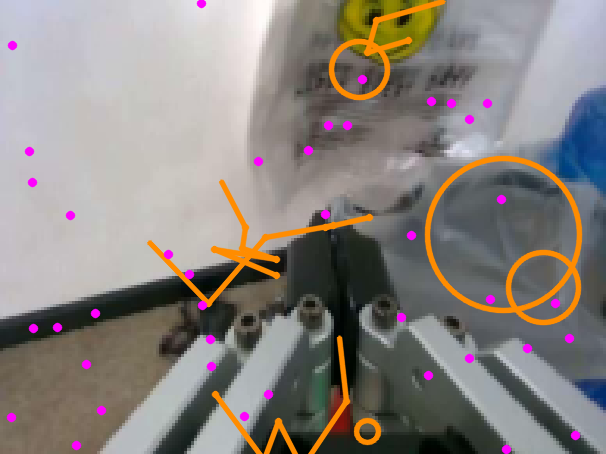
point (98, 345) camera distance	504 millimetres.
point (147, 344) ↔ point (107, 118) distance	294 millimetres.
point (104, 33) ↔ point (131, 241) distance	229 millimetres.
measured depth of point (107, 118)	335 millimetres.
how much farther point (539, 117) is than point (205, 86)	192 millimetres.
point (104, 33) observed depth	288 millimetres.
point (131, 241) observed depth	447 millimetres.
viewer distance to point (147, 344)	506 millimetres.
